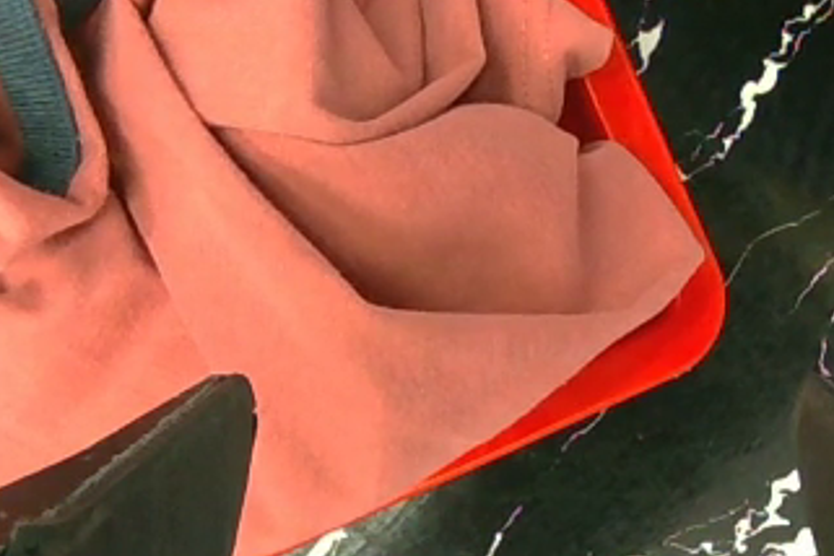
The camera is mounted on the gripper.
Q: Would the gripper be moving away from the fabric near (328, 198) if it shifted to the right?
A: yes
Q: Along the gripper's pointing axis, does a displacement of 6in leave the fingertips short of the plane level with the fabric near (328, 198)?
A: no
